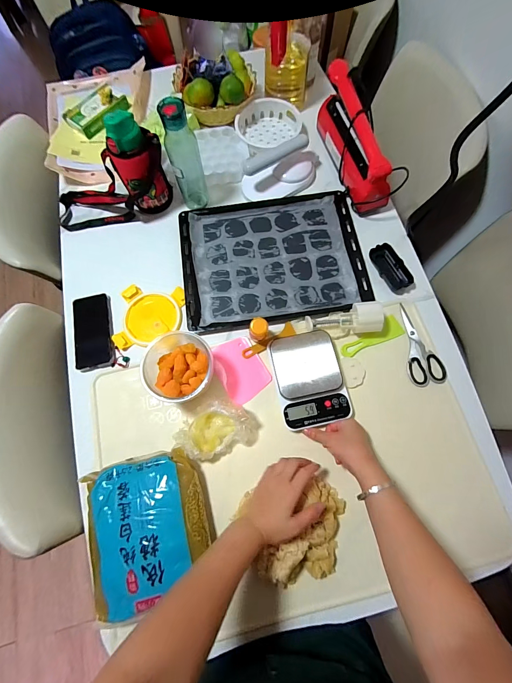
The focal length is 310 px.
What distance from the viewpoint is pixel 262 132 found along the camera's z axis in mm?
813

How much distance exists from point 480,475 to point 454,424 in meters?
0.093

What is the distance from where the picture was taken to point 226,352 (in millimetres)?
632

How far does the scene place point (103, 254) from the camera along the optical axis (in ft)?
2.323

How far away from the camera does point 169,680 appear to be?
27.0 centimetres

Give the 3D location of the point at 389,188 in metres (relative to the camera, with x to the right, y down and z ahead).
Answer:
(0.289, -0.331, 0.672)

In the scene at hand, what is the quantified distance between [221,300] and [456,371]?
1.625ft

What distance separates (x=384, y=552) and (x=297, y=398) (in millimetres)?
260

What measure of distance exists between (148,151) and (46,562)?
1424 mm

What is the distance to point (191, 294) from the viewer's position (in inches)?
26.02

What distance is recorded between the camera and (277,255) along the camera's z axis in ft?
2.313

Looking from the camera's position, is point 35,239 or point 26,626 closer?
point 35,239

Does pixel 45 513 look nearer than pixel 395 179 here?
Yes

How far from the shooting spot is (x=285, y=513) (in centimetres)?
46.1

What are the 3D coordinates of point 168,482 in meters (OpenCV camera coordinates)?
(-0.148, 0.238, 0.523)

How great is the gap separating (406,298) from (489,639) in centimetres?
53.9

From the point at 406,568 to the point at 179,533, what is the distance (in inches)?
12.96

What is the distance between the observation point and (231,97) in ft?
2.393

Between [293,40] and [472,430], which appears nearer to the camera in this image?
[472,430]

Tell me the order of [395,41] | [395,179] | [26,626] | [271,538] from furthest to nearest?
[26,626], [395,41], [395,179], [271,538]

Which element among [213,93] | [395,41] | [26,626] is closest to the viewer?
[213,93]

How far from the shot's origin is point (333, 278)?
68.4 centimetres

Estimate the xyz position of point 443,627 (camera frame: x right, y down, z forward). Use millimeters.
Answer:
(187, 285, 309)
